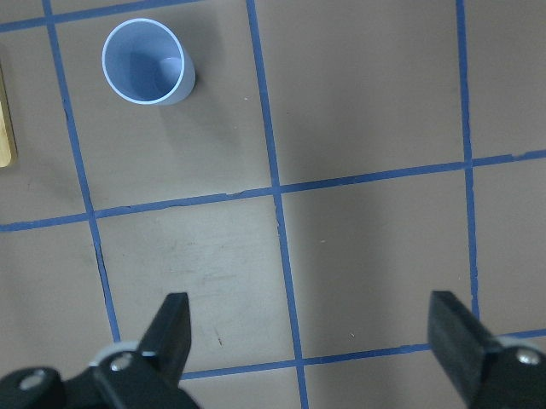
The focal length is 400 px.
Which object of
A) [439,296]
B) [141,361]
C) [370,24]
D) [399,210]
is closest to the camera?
[141,361]

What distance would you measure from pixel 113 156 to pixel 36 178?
0.105m

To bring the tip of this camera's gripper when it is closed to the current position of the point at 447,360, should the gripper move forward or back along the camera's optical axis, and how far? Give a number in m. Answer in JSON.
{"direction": "back", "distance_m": 0.031}

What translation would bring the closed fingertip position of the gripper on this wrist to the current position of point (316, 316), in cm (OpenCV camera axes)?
(3.8, 11.3, 37.3)

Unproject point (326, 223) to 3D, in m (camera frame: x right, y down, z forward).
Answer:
(0.059, 0.026, 0.511)

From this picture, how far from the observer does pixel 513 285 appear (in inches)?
20.52

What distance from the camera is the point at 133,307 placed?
53.3cm

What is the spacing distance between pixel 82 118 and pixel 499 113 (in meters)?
0.512

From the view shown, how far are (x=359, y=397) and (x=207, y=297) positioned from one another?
0.252 metres

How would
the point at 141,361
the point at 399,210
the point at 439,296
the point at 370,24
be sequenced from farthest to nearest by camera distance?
the point at 399,210 > the point at 370,24 > the point at 439,296 > the point at 141,361

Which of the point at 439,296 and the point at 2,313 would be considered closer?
the point at 439,296

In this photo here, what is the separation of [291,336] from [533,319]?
32.3 cm

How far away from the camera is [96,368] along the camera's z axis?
0.319 feet

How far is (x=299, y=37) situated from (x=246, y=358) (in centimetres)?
42.1

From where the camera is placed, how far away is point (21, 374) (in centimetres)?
9.3

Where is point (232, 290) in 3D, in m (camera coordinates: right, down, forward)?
(-0.063, 0.116, 0.528)

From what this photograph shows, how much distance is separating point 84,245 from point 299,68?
35.6 centimetres

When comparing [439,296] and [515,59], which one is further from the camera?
[515,59]

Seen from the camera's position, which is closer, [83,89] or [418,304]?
[83,89]

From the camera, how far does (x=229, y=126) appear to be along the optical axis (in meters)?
0.493

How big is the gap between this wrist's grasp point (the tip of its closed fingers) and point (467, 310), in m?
0.058

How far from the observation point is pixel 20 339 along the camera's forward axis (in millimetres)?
543

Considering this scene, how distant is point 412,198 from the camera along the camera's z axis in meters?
0.504

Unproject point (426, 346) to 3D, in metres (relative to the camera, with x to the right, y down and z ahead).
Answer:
(0.197, 0.193, 0.538)

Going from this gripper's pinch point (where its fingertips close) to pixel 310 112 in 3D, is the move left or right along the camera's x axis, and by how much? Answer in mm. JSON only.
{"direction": "right", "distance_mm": 27}

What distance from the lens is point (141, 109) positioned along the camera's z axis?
491mm

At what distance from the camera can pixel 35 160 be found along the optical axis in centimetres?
50.2
